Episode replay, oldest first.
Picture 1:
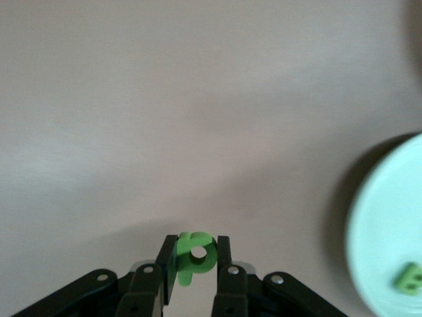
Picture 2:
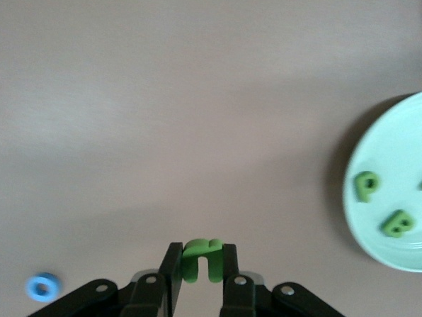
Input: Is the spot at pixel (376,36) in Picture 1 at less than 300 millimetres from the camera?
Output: yes
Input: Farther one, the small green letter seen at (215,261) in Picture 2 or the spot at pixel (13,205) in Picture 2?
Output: the spot at pixel (13,205) in Picture 2
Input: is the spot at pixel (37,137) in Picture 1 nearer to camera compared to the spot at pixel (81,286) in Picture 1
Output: no
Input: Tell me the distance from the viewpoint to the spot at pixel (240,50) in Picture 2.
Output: 272 millimetres
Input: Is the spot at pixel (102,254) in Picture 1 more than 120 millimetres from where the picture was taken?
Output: yes
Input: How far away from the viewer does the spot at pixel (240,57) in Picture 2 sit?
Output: 273 millimetres
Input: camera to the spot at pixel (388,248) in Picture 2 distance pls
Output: 302 millimetres
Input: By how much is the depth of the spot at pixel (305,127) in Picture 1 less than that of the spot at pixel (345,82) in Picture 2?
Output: 46 millimetres
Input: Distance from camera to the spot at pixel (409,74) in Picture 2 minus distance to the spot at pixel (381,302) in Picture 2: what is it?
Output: -52 millimetres
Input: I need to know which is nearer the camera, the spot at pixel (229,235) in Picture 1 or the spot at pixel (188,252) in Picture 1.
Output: the spot at pixel (188,252) in Picture 1
